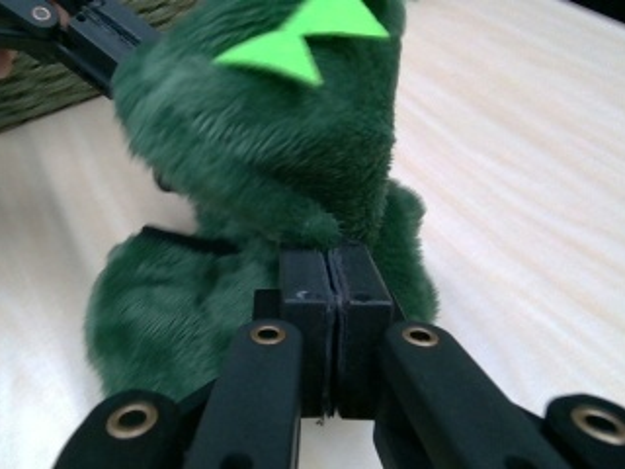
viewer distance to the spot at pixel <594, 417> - 5.8 centimeters
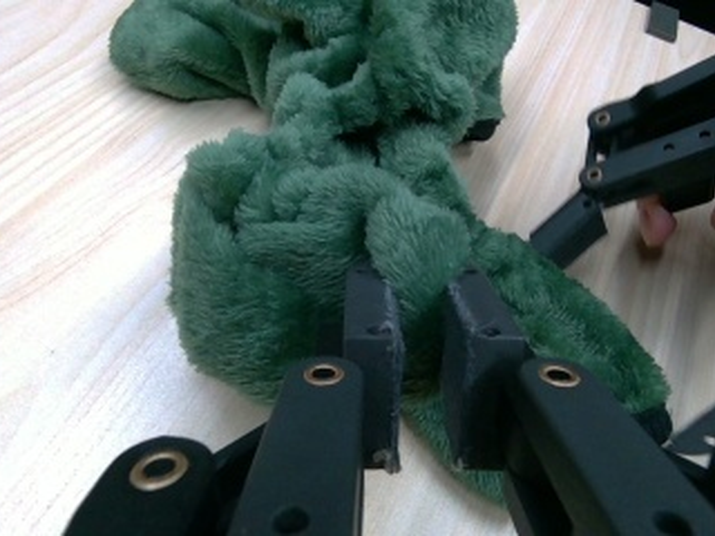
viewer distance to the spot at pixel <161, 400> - 15.1 centimeters
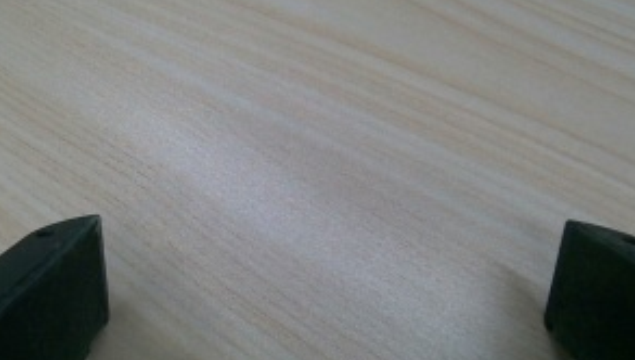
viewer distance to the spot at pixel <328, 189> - 11.2 centimeters
